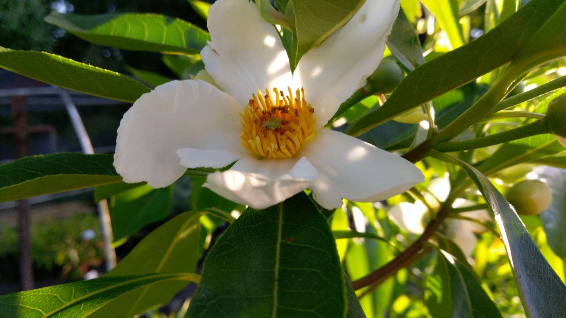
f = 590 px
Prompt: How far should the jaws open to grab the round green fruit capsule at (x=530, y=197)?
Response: About 1.5 cm

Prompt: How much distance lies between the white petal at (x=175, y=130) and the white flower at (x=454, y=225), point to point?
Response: About 14.4 cm

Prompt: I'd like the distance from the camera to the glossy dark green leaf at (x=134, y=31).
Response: About 21.0 cm

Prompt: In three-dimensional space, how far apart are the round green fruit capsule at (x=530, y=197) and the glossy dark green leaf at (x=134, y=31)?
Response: About 14.8 cm

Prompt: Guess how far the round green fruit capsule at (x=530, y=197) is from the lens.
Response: About 19.6 cm

